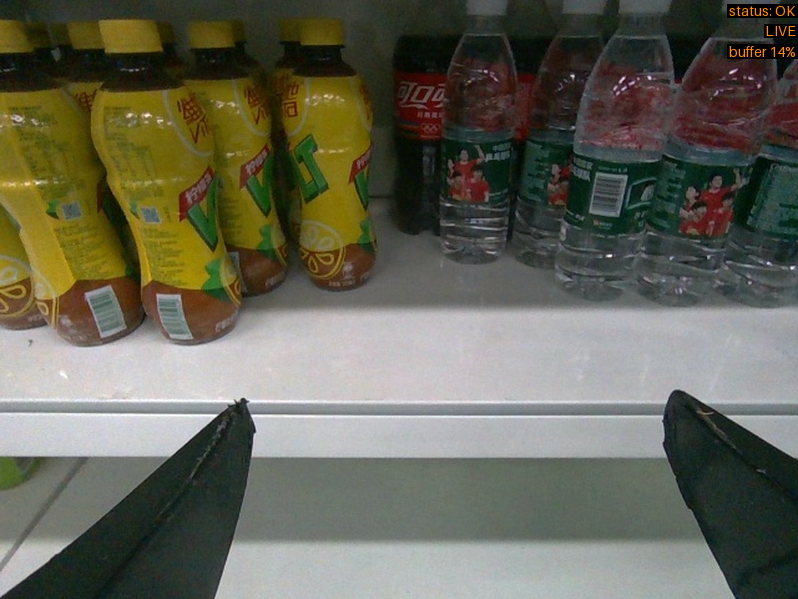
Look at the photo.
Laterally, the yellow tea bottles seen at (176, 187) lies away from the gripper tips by 14.9 cm to the left.
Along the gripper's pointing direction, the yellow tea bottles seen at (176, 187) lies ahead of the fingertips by 22.4 cm.
